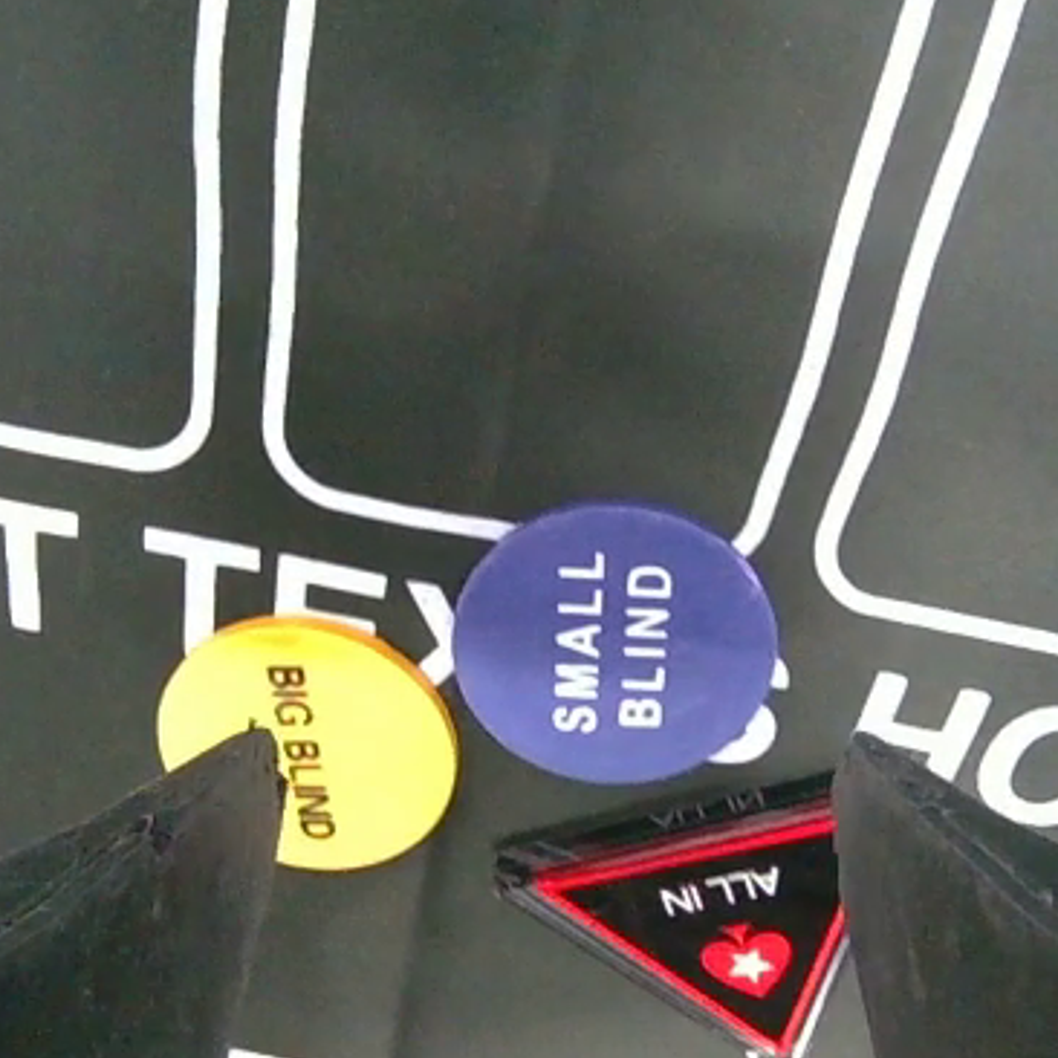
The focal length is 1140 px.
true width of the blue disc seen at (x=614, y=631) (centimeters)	5
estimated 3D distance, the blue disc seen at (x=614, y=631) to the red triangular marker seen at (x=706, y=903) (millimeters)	52
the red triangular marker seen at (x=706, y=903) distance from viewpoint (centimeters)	19
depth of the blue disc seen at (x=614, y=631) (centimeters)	17
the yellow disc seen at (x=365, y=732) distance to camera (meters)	0.18
